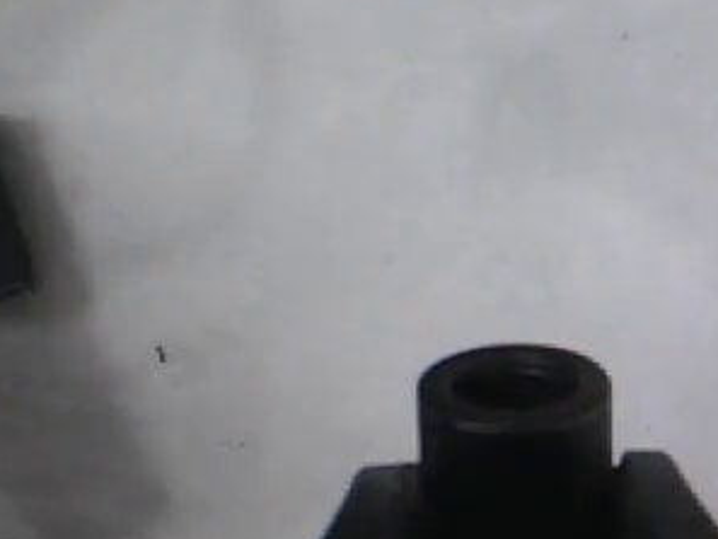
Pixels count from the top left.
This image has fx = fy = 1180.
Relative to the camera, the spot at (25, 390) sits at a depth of 23.1 cm.
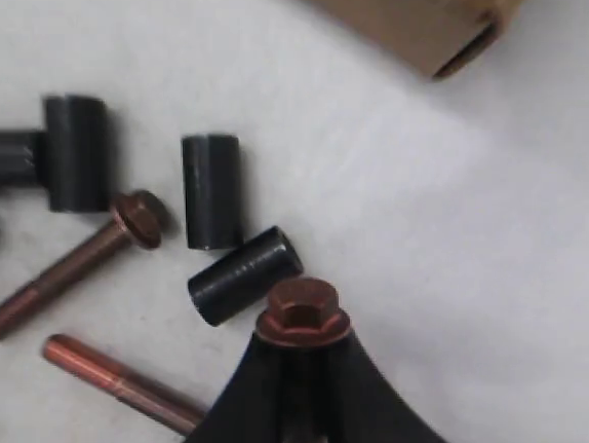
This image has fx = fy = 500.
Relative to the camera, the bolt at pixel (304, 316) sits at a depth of 9.6 cm.
